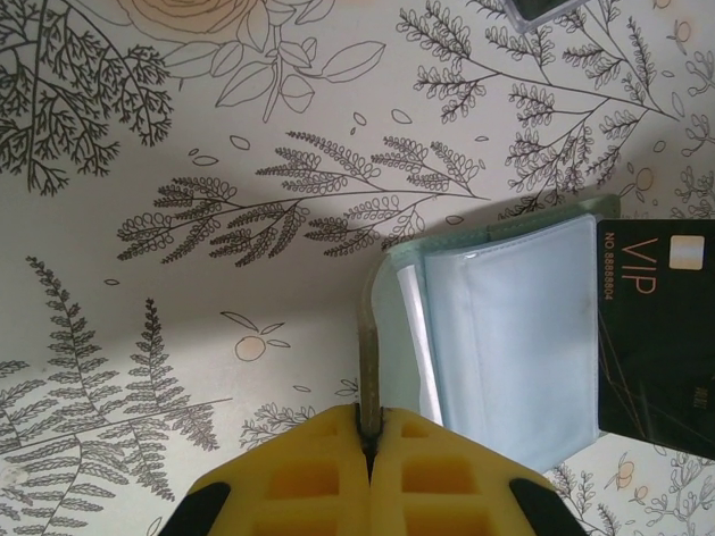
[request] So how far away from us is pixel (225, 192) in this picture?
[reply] 11.9 cm
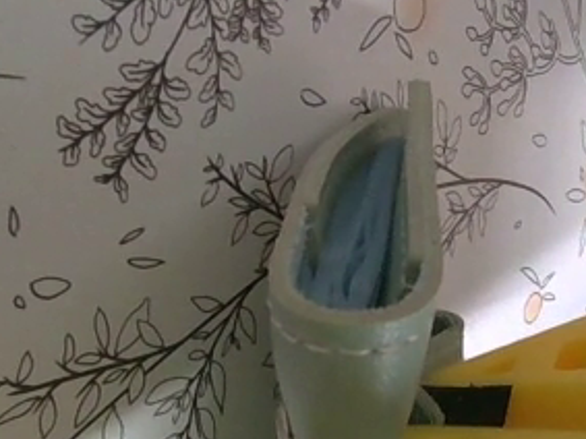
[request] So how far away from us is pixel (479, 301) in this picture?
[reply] 17.6 cm
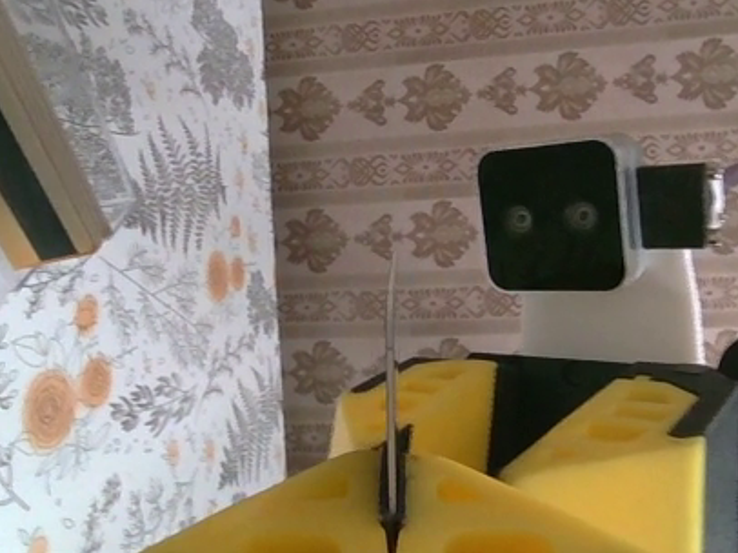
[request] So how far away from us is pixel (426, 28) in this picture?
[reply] 71.7 cm
